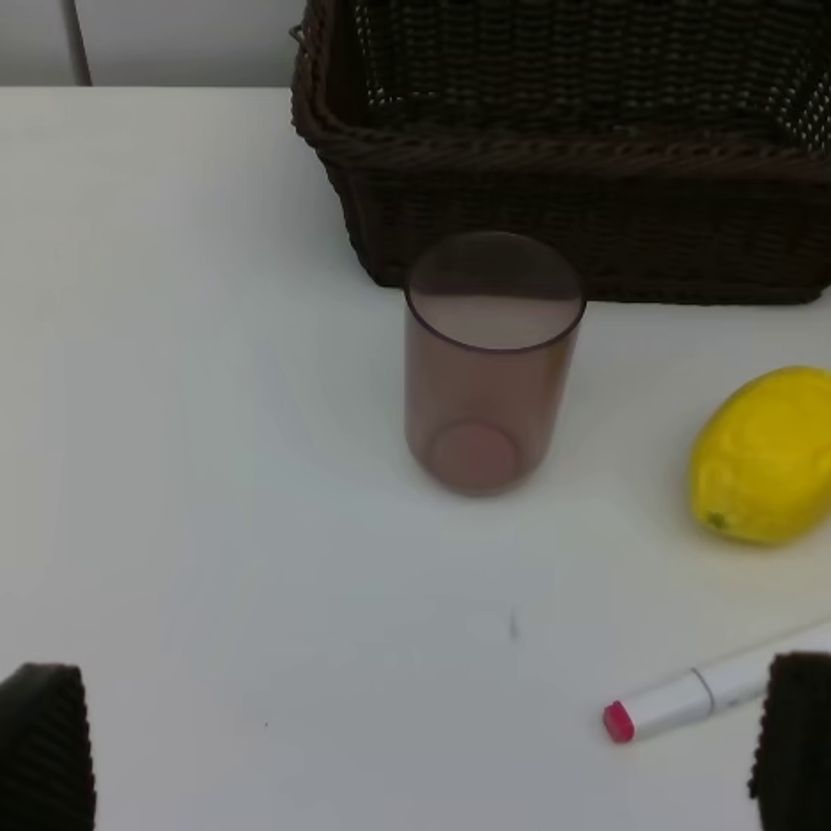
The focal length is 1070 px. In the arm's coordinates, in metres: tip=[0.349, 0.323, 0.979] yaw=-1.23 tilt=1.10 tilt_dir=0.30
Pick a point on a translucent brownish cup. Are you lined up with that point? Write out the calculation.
Translucent brownish cup: at (491, 365)
Spot straight below the gripper: below the image
Gap right in the image ≈ 0.046 m
Gap up in the image ≈ 0.208 m
Image right, in the arm's axes = (cos(yaw), sin(yaw)) = (cos(-1.23), sin(-1.23)) = (0.334, -0.942)
Image up, in the arm's axes = (-sin(yaw), cos(yaw)) = (0.942, 0.334)
Move = gap right × image right + gap up × image up = 0.046 × (0.334, -0.942) + 0.208 × (0.942, 0.334) = (0.211, 0.026) m
Target = tip + move = (0.349, 0.323) + (0.211, 0.026) = (0.560, 0.349) m
Length of the move = √(0.211² + 0.026²) = 0.213 m
Lined up (within 0.02 m)? 0.213 ≥ 0.02, so no
